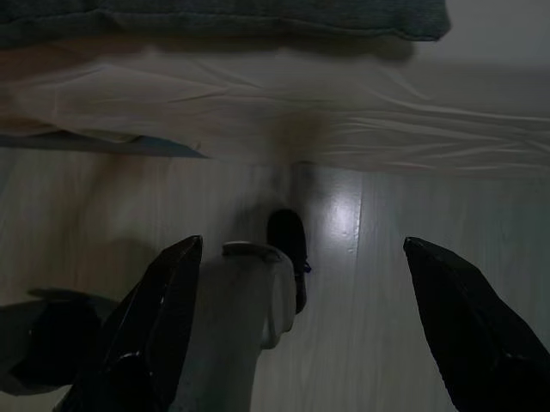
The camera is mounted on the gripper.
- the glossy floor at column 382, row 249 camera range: 63.4 cm
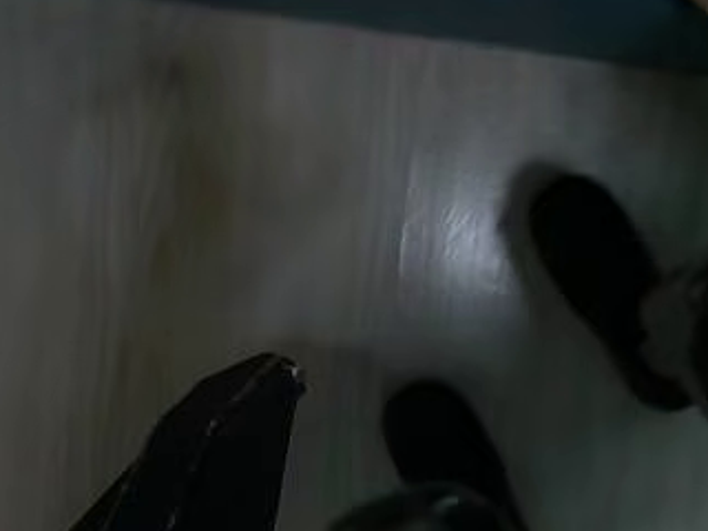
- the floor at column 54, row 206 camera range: 62.4 cm
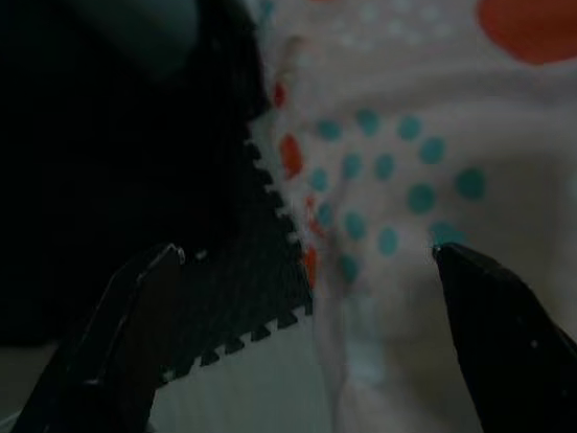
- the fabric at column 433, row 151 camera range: 16.8 cm
